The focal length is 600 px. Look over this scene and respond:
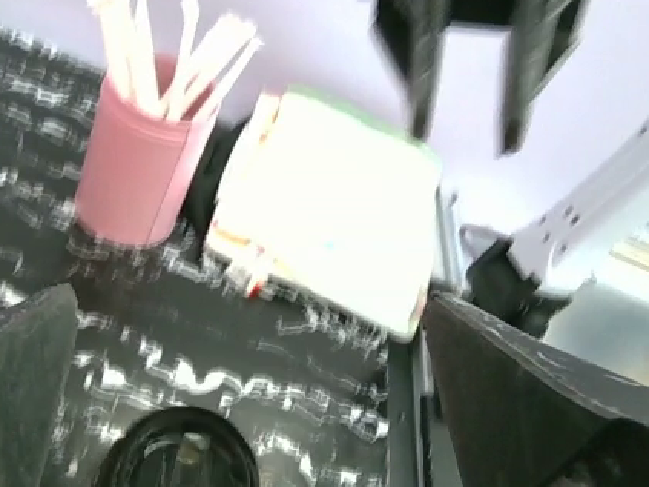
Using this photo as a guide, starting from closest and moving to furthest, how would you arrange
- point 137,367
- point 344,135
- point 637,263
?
point 137,367 → point 344,135 → point 637,263

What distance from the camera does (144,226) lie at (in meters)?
0.570

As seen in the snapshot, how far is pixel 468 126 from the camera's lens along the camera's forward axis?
2.808 feet

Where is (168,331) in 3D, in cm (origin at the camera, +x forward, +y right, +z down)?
(53.2, -14.2, 7.9)

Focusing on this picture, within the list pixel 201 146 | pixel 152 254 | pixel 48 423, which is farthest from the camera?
pixel 152 254

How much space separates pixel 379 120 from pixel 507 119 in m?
0.694

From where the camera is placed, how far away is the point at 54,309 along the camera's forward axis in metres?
0.126

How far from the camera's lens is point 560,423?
89 mm

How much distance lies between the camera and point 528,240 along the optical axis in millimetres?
580

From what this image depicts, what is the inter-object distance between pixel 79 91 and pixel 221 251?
0.295 m

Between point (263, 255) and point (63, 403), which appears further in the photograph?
point (263, 255)

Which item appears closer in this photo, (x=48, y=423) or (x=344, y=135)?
(x=48, y=423)

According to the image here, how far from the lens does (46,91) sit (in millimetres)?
678

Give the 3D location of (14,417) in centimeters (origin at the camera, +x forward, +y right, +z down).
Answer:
(10.5, -5.7, 3.2)

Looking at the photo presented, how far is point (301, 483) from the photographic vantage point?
0.494 meters

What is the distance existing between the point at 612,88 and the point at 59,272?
0.714 metres

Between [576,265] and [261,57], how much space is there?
47.3 centimetres

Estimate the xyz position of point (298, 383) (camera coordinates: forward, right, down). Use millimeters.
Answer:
(561, -25, 130)

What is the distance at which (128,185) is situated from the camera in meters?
0.528

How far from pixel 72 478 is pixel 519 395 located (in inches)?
15.72

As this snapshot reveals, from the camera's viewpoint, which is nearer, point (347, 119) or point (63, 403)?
point (63, 403)

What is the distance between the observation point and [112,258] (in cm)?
55.7

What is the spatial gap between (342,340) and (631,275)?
2.000 ft
